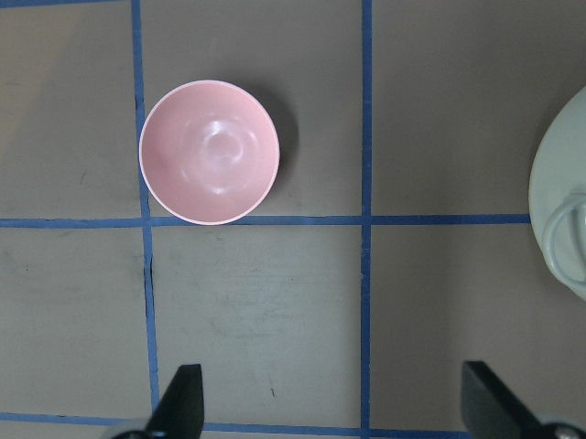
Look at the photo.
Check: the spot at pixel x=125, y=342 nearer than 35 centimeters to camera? no
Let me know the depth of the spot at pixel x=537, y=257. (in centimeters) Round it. about 44 centimeters
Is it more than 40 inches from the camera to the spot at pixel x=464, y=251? no
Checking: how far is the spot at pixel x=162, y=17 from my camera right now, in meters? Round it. about 0.45 meters
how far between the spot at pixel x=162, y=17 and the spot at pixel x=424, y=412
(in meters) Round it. about 0.51 meters
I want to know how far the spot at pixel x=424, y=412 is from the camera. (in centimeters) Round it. about 46 centimeters
